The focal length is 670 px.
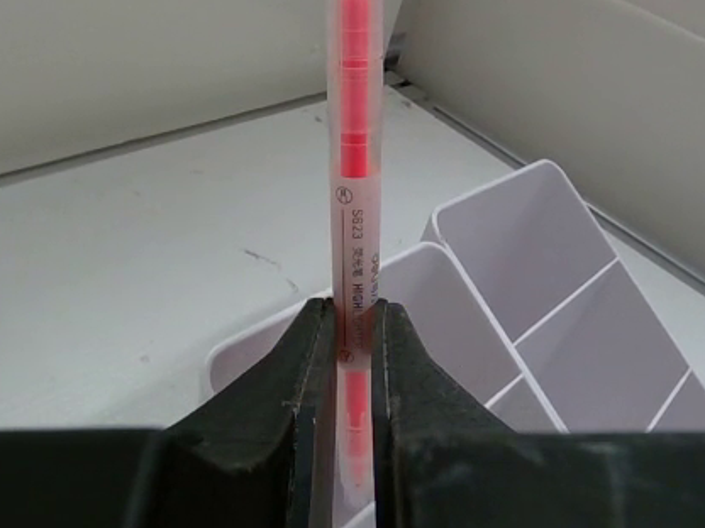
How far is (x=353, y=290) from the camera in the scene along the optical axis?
0.133 metres

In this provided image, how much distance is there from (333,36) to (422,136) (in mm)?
445

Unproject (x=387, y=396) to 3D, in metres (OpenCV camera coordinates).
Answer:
(0.005, 0.018, 0.090)

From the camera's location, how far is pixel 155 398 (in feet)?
0.986

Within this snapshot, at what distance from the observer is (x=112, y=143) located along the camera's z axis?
444 mm

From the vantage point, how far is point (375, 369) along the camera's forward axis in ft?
0.338

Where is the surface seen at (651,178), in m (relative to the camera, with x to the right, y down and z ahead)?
(0.252, -0.072, 0.543)

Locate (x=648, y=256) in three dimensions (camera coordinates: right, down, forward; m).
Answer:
(0.238, -0.006, 0.521)

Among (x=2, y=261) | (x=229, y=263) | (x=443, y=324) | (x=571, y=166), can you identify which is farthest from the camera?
(x=571, y=166)

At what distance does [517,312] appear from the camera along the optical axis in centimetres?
30.1

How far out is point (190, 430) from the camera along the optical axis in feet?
0.251

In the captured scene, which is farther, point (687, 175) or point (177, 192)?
point (687, 175)

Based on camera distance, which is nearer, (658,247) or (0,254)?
(0,254)

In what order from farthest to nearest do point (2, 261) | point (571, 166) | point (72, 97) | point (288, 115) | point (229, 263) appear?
point (571, 166), point (288, 115), point (72, 97), point (229, 263), point (2, 261)

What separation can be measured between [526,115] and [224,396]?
55.9 centimetres

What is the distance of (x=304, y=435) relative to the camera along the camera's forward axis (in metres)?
0.077

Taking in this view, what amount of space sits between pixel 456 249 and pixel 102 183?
9.66 inches

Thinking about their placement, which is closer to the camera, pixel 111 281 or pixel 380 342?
pixel 380 342

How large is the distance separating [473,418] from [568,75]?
53.8 centimetres

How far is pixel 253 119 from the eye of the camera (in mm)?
518

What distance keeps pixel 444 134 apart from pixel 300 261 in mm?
226

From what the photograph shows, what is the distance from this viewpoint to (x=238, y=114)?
51.6 centimetres

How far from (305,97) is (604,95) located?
0.253 metres
